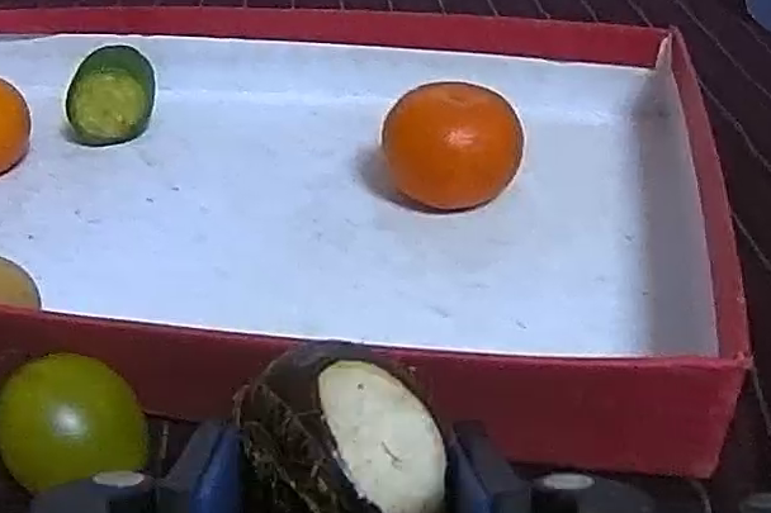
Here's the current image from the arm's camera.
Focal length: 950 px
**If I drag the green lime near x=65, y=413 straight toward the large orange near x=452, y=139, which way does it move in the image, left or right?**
right

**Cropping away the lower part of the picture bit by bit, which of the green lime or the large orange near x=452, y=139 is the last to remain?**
the large orange

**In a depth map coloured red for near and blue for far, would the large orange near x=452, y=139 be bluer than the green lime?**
yes

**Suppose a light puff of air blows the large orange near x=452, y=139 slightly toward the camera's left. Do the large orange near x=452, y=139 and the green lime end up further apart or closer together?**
closer together

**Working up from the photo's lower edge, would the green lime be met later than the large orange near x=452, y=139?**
no

